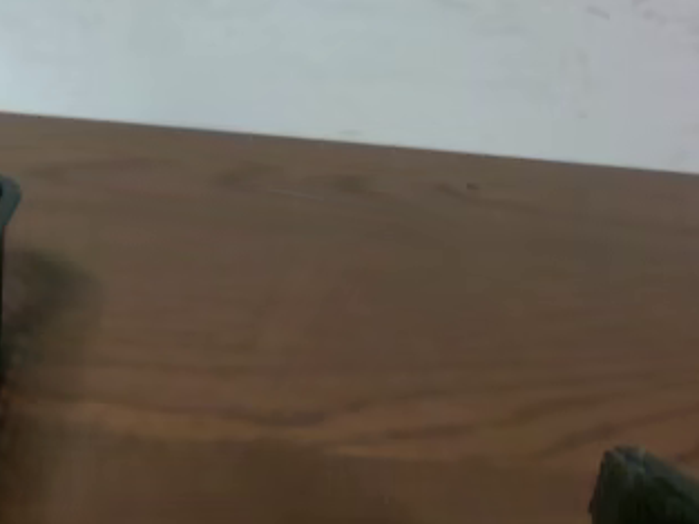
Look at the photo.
The range from the camera to pixel 550,166 is 64.6 centimetres.
Pixel 693,172 is at a depth of 67.0 centimetres.
The z-distance from the camera to pixel 119,7 is 52.5 centimetres.
The scene depth at pixel 21,299 is 37.8 centimetres.
Between pixel 472,63 and pixel 246,398, the object deeper in the scene is pixel 472,63.
The distance of pixel 246,398 from pixel 119,7 is about 33.7 centimetres.
